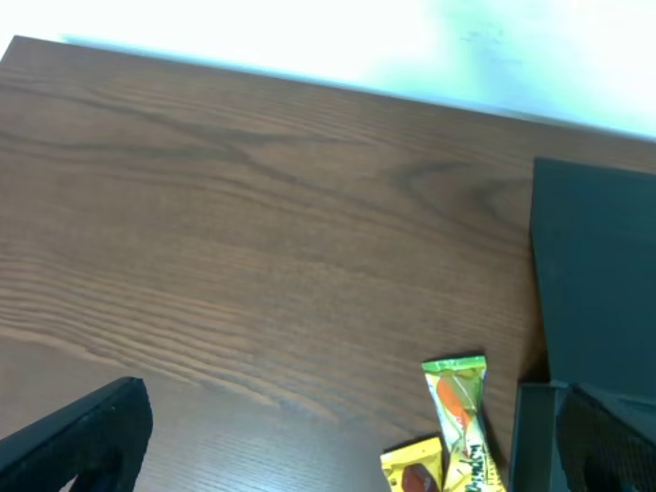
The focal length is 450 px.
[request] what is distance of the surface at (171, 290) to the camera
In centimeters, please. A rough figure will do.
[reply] 47 cm
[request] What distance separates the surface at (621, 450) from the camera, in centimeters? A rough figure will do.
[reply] 7 cm
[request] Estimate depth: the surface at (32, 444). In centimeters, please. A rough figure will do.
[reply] 7 cm
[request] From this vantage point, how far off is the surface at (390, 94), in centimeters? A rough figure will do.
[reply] 51 cm
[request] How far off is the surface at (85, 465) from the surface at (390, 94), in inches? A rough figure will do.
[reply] 20 in
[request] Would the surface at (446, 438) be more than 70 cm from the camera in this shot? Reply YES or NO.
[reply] NO
